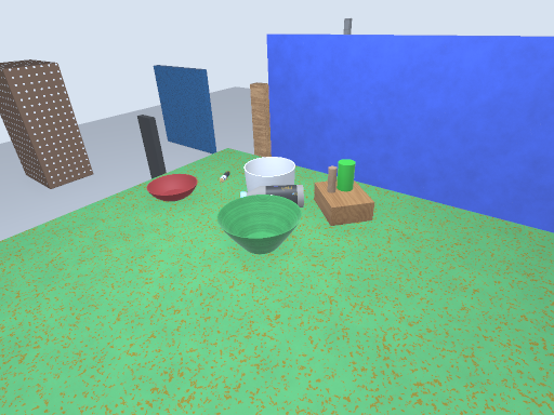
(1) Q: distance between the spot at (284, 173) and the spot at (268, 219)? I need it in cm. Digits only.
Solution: 25.7
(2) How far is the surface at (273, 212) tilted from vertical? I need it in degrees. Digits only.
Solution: 34
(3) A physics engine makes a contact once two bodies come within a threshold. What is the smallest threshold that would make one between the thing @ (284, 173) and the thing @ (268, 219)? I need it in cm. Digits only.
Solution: 10.4
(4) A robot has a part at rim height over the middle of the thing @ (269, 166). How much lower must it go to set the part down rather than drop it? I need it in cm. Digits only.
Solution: 6.2
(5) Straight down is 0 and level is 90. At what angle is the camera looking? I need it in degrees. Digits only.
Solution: 60
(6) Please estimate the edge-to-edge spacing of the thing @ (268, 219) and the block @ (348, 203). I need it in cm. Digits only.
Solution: 8.3
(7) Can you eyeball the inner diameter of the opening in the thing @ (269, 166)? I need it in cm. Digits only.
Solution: 13.0
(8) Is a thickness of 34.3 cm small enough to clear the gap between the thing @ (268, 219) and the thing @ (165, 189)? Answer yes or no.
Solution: No.
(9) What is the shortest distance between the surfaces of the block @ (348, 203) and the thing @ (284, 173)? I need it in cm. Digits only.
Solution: 6.5
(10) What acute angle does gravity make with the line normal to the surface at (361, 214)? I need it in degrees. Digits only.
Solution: 90
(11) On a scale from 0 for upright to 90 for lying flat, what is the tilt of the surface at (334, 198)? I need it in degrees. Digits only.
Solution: 89
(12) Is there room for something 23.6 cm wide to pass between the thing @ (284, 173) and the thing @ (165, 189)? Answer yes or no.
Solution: No.
